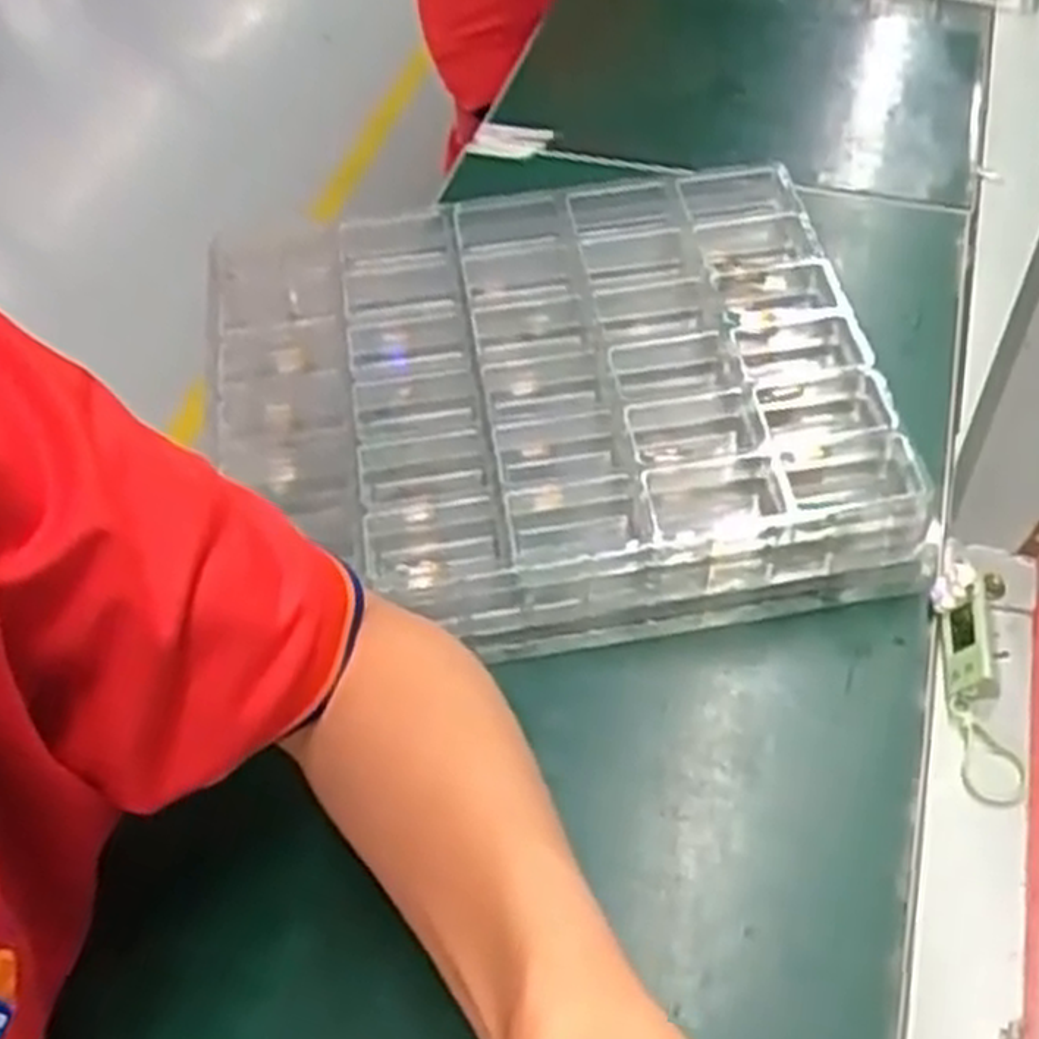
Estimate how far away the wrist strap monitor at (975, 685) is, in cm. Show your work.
Edge pixels: (947, 543), (1000, 809)
Physical size ≈ 10.9 cm
Size in the image = √((1000 − 947)² + (809 − 543)²) = 271 px
Focal length ≈ 1170 px
Distance = focal length × physical size ÷ size in the image = 1170 × 10.9 ÷ 271 = 47.1 cm
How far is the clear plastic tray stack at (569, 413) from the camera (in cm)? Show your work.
Edge pixels: (216, 460), (874, 351)
Physical size ≈ 31.1 cm
Size in the image = √((874 − 216)² + (460 − 351)²) = 667 px
Distance = focal length × physical size ÷ size in the image = 1170 × 31.1 ÷ 667 = 54.6 cm
